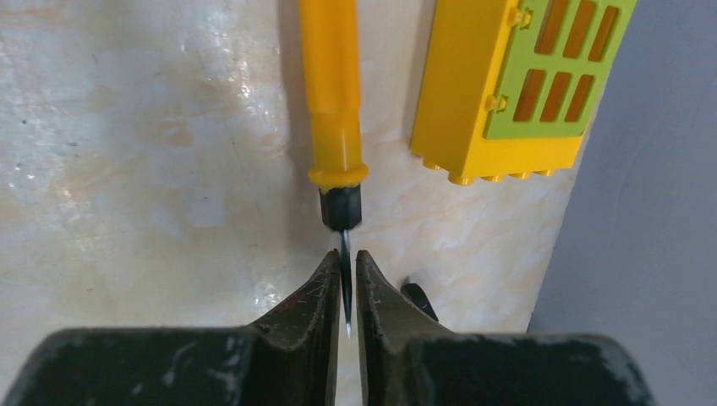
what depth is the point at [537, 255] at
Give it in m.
0.25 m.
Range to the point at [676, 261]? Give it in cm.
25 cm.
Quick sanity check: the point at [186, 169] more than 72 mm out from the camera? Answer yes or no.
Yes.
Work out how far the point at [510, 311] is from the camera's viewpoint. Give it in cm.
27 cm.
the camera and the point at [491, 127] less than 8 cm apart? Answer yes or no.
No.
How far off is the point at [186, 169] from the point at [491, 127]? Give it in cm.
10 cm.
